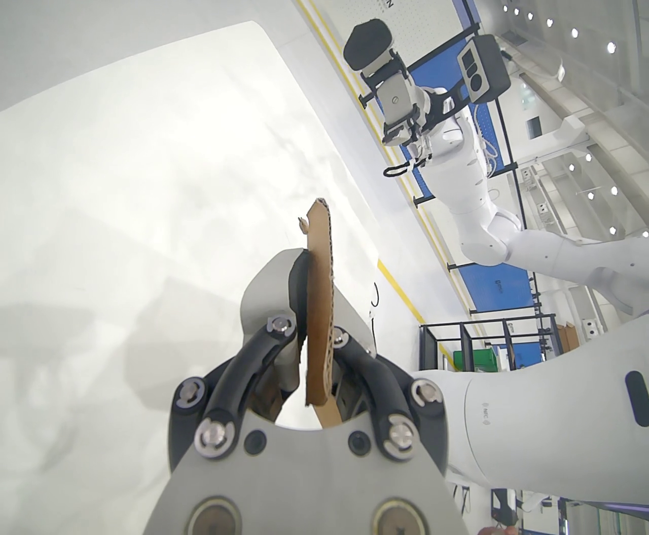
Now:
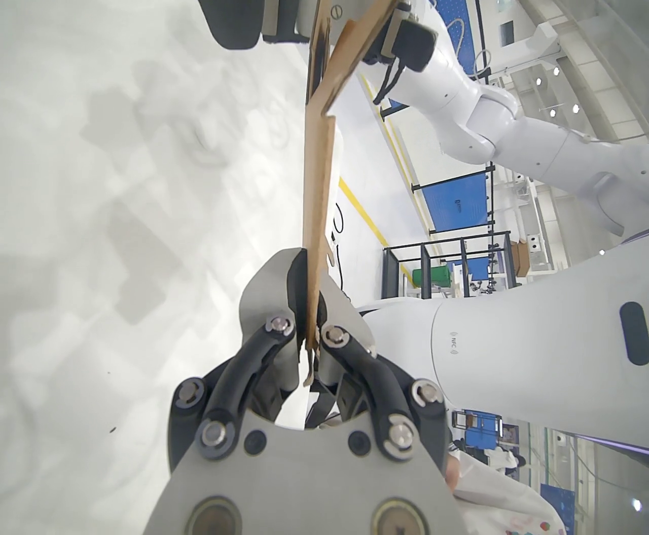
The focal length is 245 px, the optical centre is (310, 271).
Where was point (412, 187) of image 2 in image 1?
[449, 267]
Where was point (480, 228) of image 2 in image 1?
[526, 310]
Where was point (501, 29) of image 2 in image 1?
[528, 124]
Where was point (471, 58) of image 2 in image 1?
[497, 154]
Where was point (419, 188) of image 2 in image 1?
[455, 267]
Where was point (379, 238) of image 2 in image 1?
[415, 315]
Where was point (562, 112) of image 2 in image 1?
[600, 194]
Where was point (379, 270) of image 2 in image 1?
[416, 348]
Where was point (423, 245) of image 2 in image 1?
[462, 324]
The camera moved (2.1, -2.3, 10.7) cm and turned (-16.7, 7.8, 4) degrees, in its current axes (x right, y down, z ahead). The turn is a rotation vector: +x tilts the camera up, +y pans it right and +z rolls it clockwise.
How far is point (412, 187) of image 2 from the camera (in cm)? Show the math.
In image 1: (449, 267)
Lens distortion: small
With the camera's turn undone = (449, 267) rotated by (16.7, -7.8, -4) degrees = (411, 187)
Disparity in x = 411 - 412 = -1 px, too small to triangulate
Depth ≈ 369.4 cm
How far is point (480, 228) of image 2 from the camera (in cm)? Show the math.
In image 1: (526, 310)
Lens distortion: too large to triangulate
Depth ≈ 399.5 cm
